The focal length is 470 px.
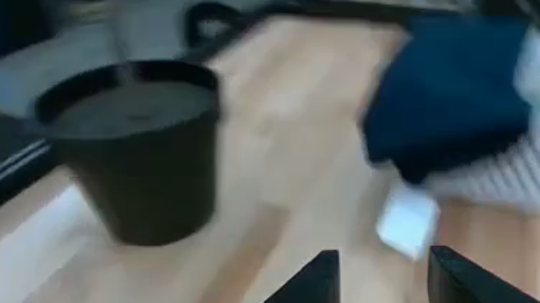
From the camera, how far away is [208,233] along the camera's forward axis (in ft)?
1.148

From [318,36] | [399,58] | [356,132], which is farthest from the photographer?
[318,36]

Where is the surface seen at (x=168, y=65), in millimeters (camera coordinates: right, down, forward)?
(-72, -62, 361)

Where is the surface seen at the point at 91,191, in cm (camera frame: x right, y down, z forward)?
(-11.2, 2.6, 31.3)

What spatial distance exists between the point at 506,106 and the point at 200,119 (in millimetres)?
190

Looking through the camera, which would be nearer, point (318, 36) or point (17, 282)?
point (17, 282)

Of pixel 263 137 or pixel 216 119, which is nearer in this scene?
pixel 216 119

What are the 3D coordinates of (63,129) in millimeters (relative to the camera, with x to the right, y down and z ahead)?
(-129, -13, 317)

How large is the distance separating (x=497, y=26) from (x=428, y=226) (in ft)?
0.658

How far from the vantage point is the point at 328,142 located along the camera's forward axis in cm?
44.3

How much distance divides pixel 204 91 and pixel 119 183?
0.093m

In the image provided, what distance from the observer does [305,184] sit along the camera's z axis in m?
0.390

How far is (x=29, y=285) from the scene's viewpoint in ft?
1.059

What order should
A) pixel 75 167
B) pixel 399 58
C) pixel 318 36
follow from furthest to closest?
1. pixel 318 36
2. pixel 399 58
3. pixel 75 167

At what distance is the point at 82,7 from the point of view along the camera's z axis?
4056mm

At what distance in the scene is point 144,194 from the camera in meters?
0.308

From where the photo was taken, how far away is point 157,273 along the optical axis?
320 millimetres

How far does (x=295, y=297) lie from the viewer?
77 mm

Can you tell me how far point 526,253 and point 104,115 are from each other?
303 millimetres

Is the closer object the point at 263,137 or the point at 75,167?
the point at 75,167

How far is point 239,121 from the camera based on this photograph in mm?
493

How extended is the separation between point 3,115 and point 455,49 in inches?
103.80

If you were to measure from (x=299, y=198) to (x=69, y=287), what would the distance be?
0.172 m
